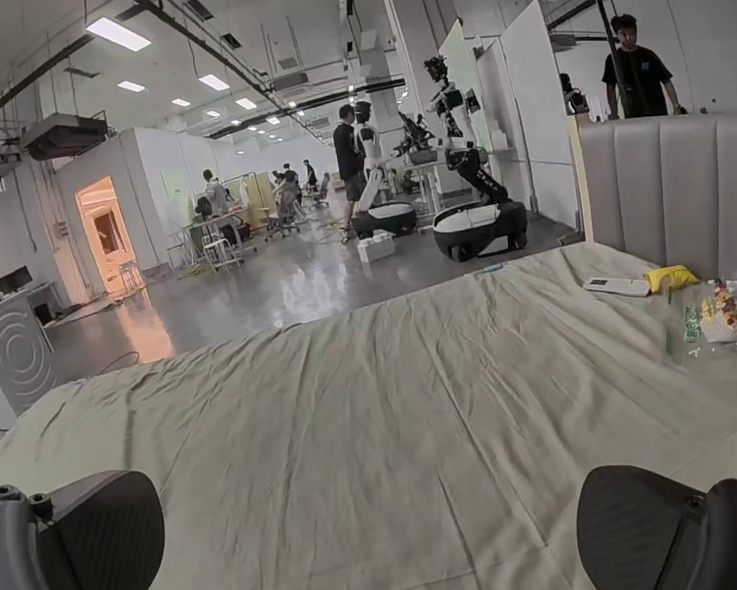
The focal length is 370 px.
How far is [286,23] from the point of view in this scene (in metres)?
6.067

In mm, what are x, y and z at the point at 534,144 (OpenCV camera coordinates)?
(1438, -1312, 2866)

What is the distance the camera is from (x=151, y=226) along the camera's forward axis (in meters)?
6.238

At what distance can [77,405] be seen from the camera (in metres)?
0.838

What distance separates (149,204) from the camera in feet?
20.069

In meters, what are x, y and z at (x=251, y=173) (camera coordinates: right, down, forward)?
(-2.232, -2.308, 6.637)

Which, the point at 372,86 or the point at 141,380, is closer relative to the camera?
the point at 141,380

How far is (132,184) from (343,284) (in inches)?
218.10

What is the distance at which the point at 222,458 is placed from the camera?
53.2cm

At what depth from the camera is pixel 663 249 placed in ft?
2.231

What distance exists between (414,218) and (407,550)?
3872mm

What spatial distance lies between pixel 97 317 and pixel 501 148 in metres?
5.979

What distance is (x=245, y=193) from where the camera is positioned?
260.50 inches

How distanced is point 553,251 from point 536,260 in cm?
8.2

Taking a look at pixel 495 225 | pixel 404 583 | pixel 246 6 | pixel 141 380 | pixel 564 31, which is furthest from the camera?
pixel 564 31

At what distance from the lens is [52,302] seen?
5411 mm

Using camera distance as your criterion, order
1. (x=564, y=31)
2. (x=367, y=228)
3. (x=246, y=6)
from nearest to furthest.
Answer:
(x=367, y=228), (x=246, y=6), (x=564, y=31)

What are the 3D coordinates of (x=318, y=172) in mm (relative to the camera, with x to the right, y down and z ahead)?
(-926, -2274, 6673)

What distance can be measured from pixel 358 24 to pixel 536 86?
16.808ft

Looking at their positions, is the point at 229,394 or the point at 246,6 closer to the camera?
the point at 229,394

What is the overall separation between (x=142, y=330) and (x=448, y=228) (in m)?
3.259

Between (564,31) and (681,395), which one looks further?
(564,31)

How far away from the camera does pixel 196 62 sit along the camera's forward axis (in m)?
5.820
